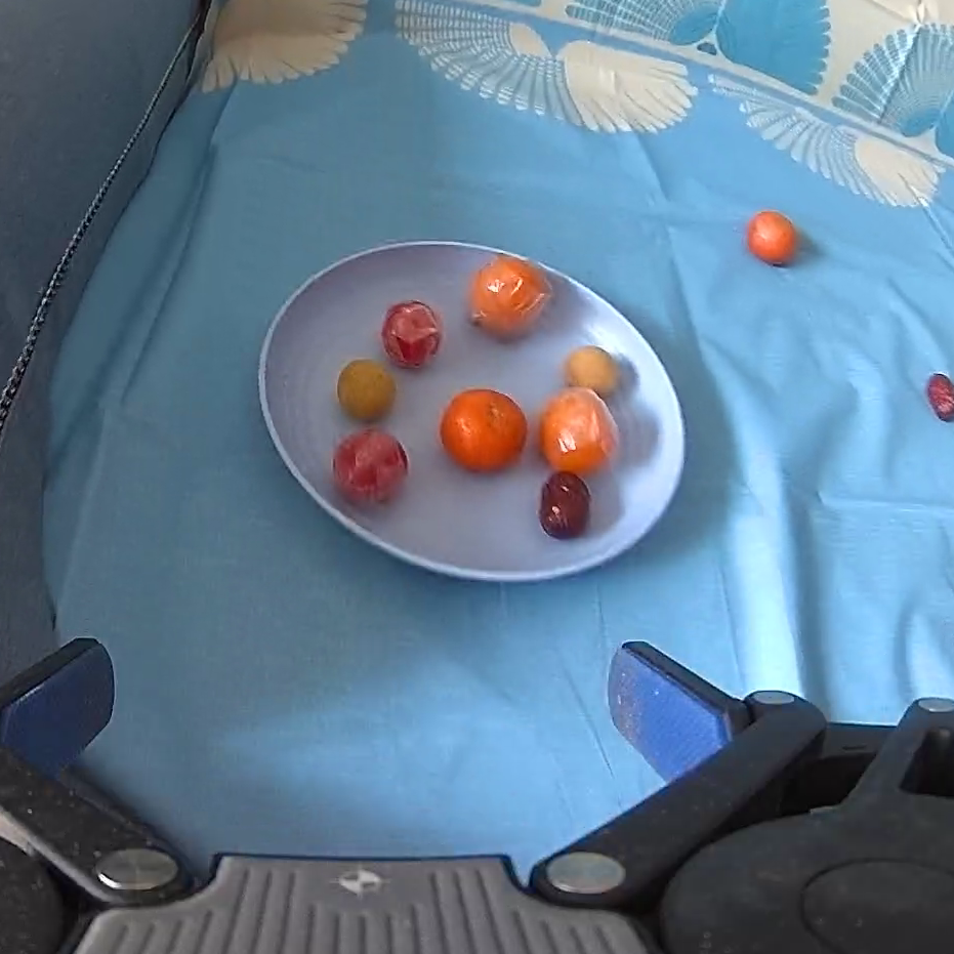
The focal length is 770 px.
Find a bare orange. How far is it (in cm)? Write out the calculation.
Pixel: (483, 429)
Edge pixels: (440, 422), (525, 439)
Size in pixels = √((525 - 440)² + (439 - 422)²) = 87 px
Actual size ≈ 3.9 cm
Distance = focal length × actual size / size in pixels = 770 × 3.9 / 87 = 34.5 cm
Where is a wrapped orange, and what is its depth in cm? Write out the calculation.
Pixel: (510, 296)
Edge pixels: (471, 279), (540, 315)
Size in pixels = √((540 - 471)² + (315 - 279)²) = 78 px
Actual size ≈ 4.0 cm
Distance = focal length × actual size / size in pixels = 770 × 4.0 / 78 = 39.5 cm
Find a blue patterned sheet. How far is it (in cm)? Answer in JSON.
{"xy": [388, 681], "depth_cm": 28.4}
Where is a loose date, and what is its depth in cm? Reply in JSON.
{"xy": [943, 396], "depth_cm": 39.7}
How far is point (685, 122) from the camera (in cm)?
56.0
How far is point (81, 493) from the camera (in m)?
0.30
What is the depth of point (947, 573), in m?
0.33
